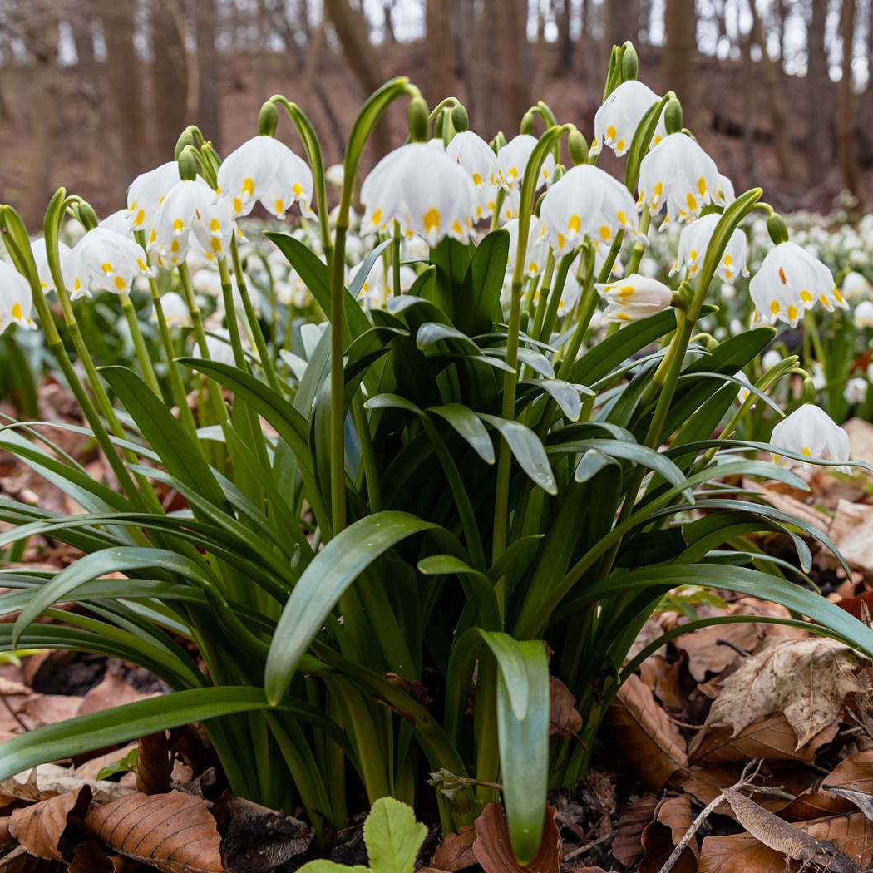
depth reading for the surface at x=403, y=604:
261 mm
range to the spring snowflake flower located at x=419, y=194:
200 mm
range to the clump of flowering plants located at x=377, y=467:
263 mm
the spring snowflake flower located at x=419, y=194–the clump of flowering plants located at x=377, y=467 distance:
83 mm
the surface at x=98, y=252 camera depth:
262 mm
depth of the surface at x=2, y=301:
246 mm
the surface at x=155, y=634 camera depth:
276 mm
